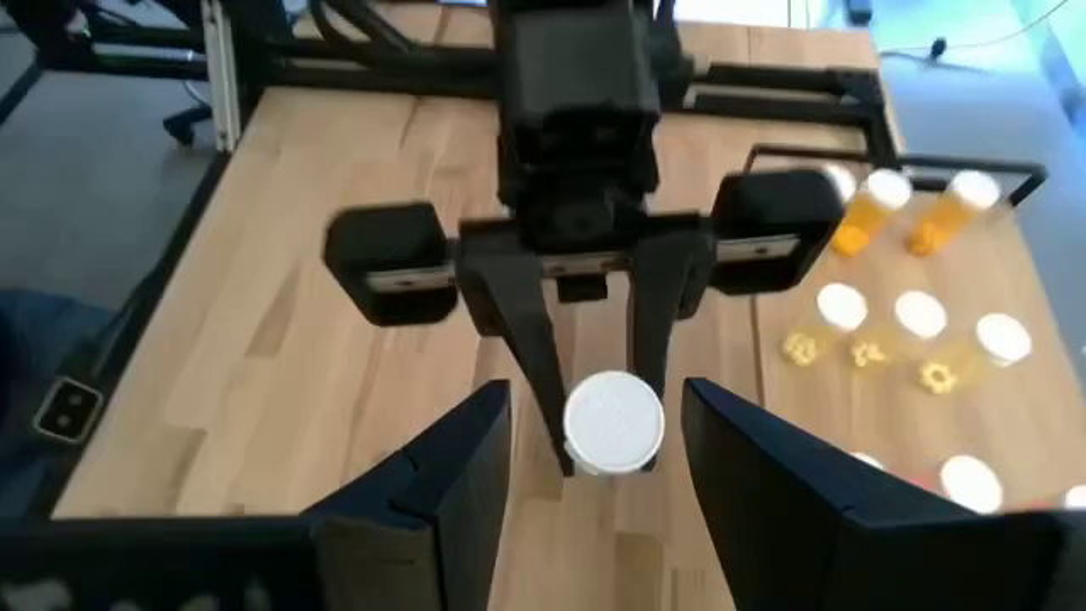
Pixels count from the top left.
To place the white cap @ (613, 421) at the yellow bottle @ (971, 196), the robot would have to move it horizontally to the right in the image.
toward the yellow bottle, the camera-relative depth direction for the white cap @ (613, 421): farther
The way the yellow bottle must go, vertically in the frame, to land at the white cap @ (613, 421) is down.
